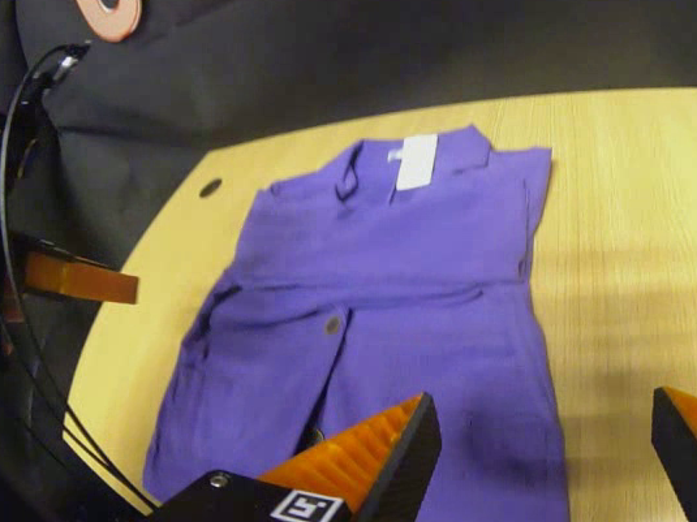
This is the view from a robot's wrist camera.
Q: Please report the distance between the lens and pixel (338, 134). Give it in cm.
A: The camera is 71.5 cm from pixel (338, 134).
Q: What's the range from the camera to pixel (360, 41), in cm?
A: The depth is 54.1 cm.
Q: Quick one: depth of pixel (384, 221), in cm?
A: Its depth is about 48.9 cm.
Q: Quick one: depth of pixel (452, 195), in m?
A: About 0.468 m from the camera.
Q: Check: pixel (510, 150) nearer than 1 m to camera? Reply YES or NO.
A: YES
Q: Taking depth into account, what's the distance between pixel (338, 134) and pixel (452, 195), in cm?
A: I get 33.0 cm.
